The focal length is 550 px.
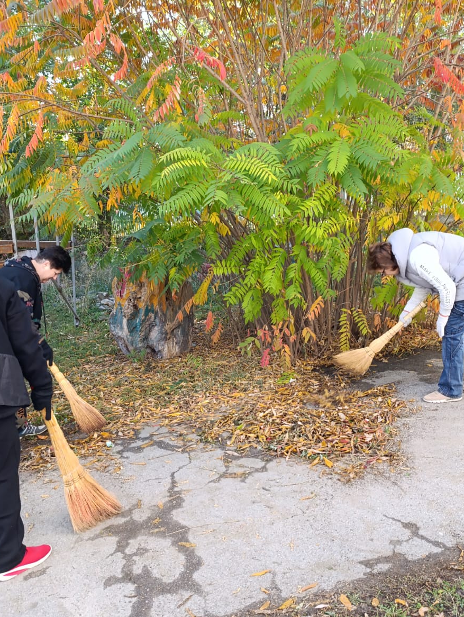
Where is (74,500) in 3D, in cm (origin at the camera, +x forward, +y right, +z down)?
(320, -91, 112)

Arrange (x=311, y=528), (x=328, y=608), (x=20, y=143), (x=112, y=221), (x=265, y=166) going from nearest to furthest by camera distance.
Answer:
(x=328, y=608)
(x=311, y=528)
(x=265, y=166)
(x=20, y=143)
(x=112, y=221)

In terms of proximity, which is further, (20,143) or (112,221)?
(112,221)

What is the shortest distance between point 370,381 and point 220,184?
2.57 m

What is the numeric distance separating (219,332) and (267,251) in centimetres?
153

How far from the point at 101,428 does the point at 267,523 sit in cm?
210

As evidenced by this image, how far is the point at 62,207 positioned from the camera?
4.42 meters

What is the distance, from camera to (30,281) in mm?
4292

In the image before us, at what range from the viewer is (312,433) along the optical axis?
431cm

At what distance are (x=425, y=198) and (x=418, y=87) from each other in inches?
50.4

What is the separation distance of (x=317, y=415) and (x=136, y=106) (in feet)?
10.3

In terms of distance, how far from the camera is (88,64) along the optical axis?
4.88 m

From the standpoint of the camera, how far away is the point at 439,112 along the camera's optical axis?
567 centimetres

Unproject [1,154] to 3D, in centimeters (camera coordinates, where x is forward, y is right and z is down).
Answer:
(452, -191, -127)

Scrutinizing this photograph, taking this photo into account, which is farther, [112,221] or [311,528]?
[112,221]

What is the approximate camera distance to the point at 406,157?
441cm

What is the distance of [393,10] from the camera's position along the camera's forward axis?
5.28 meters

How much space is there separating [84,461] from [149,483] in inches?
28.2

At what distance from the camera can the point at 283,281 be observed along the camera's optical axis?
216 inches

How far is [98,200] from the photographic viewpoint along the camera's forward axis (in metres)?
5.63

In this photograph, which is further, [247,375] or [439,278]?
[247,375]

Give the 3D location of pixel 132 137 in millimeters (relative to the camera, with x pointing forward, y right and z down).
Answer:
(4182, -760, -1302)

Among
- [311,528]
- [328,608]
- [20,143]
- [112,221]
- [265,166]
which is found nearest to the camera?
[328,608]
